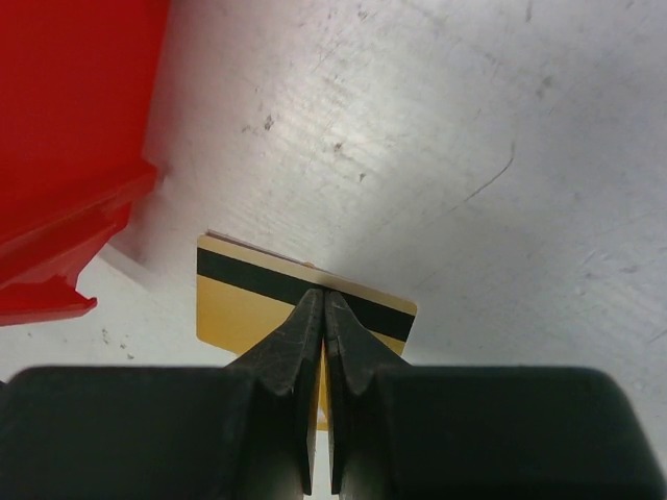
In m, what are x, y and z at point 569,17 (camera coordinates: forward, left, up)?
(0.092, -0.054, 0.053)

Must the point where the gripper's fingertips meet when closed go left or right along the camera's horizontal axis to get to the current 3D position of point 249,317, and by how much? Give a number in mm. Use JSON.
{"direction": "left", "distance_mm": 31}

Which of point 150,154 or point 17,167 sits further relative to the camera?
point 150,154

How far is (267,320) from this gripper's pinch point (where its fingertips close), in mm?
31

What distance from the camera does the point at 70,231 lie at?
0.394ft

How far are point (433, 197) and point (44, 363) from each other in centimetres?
25.6

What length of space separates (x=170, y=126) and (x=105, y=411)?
12.8cm

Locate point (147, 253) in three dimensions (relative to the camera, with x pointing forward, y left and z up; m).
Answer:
(0.173, 0.078, -0.002)

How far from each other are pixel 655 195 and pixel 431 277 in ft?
0.206

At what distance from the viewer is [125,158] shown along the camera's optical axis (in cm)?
13.9

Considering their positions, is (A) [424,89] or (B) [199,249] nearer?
(A) [424,89]

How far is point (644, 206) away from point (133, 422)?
124 mm

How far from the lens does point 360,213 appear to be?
0.132 meters

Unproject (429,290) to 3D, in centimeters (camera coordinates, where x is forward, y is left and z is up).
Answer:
(13.7, -3.3, -1.4)

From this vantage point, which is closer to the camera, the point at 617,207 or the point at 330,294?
the point at 617,207

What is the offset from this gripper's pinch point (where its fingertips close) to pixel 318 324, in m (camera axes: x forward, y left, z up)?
(-0.032, 0.001, -0.003)

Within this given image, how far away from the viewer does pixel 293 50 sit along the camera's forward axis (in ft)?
0.378

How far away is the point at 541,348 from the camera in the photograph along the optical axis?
0.134 m

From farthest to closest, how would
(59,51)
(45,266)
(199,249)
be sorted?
(199,249) > (45,266) > (59,51)

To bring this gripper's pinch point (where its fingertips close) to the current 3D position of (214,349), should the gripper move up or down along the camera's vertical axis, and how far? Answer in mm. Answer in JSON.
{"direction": "down", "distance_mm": 28}

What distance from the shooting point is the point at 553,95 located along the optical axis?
0.329 ft

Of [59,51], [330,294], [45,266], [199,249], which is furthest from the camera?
[199,249]

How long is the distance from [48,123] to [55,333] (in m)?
0.175

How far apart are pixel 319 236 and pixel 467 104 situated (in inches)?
2.46

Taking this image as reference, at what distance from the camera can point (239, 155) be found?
13.7 cm

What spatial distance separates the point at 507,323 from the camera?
0.134 metres

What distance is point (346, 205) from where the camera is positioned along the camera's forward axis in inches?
5.22
